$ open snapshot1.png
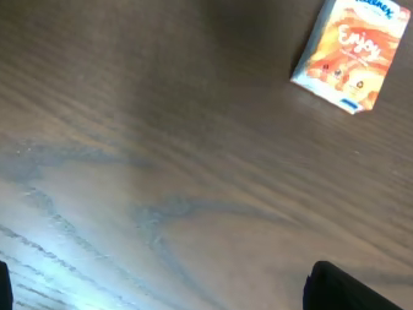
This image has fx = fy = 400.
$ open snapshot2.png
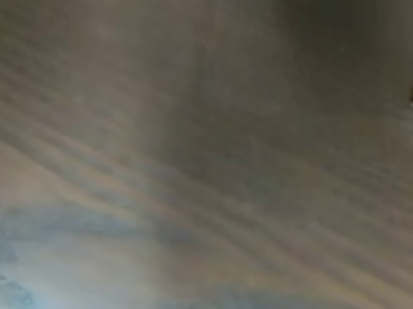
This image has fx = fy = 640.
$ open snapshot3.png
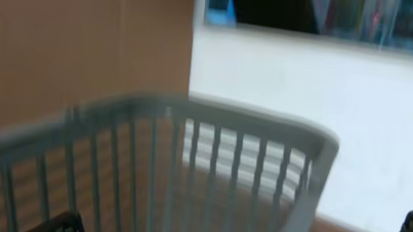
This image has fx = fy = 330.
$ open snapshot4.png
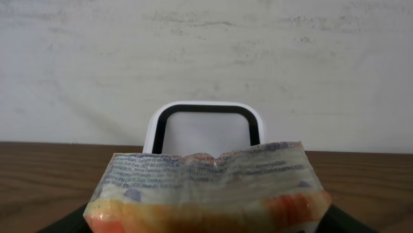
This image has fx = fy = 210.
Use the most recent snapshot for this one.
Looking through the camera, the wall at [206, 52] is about 18.2 cm away.
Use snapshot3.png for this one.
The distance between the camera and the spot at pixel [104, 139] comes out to 44.7 cm.
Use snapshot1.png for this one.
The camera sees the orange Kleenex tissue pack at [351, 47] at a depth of 26.1 cm.
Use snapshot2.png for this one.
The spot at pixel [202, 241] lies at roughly 26.4 cm from the camera.
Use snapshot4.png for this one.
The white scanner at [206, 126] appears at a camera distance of 15.2 cm.
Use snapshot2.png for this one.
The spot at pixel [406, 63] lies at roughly 28.4 cm from the camera.
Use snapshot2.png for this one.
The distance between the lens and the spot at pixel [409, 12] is 28.8 cm.
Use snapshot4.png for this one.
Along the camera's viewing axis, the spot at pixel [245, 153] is 7.8 cm out.
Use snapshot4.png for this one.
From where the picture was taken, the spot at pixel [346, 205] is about 19.5 cm away.
